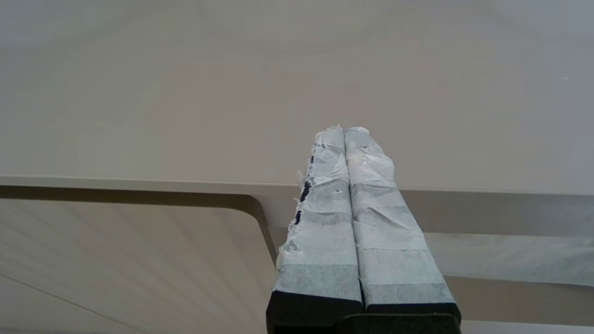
Given pixel column 100, row 142 and pixel column 361, row 303, return the one closer to the camera.

Pixel column 361, row 303

How far off is pixel column 253, row 140 from whoever took this picture?

Around 28.5 centimetres

I'm checking: pixel column 383, row 124 further than 20 centimetres from the camera? (Y/N)

Y

What's the camera's distance to pixel column 410, row 81?

Around 30.7 centimetres

Under 20 centimetres from the camera, pixel column 179, row 91? (Y/N)

N

What depth would a depth sensor at the camera report for pixel column 304, row 80?

Around 31.8 centimetres

